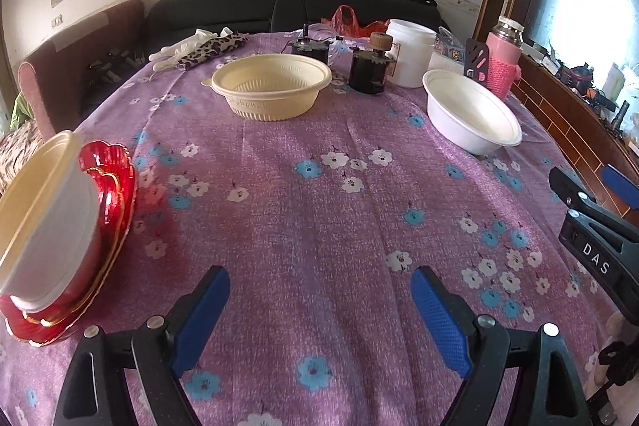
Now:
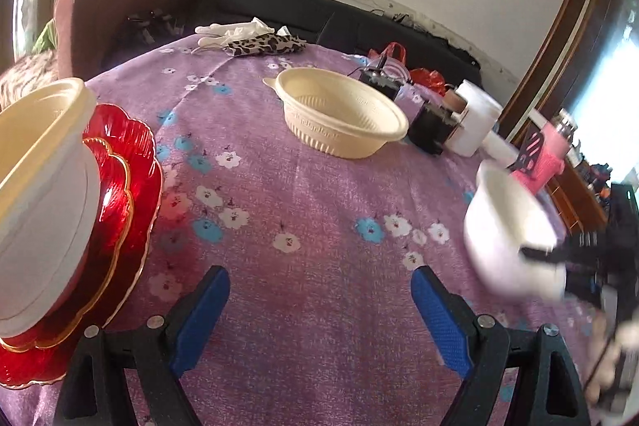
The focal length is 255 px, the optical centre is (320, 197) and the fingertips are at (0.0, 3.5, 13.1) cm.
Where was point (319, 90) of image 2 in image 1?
[255, 73]
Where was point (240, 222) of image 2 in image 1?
[203, 190]
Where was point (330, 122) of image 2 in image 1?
[264, 96]
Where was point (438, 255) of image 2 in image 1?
[380, 175]
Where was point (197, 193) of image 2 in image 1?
[170, 180]
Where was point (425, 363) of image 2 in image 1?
[373, 270]
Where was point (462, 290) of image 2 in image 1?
[412, 201]
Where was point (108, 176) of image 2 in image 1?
[105, 187]
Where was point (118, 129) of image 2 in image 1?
[104, 155]
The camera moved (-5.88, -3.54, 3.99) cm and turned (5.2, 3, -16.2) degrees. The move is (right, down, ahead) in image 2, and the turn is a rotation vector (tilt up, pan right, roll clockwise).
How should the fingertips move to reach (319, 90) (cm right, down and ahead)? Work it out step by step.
In image 1: (255, 73)
Lens distortion: too large to triangulate
Depth ≈ 28.4 cm
Right of the camera ≈ -0.1 cm
Down from the camera ≈ -12.8 cm
From the fingertips = (right, down, depth) - fingertips = (-0.1, -12.8, 28.4) - (0.0, 3.5, 13.1) = (-0.1, -16.3, 15.3) cm
Is that point where the fingertips would close? no
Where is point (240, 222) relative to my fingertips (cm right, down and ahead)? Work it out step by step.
In image 1: (203, 190)
Lens distortion: too large to triangulate
Depth ≈ 16.7 cm
Right of the camera ≈ -5.5 cm
Down from the camera ≈ 1.7 cm
From the fingertips = (right, down, depth) - fingertips = (-5.5, 1.7, 16.7) - (0.0, 3.5, 13.1) = (-5.5, -1.8, 3.6) cm
Is that point where the fingertips would close? no
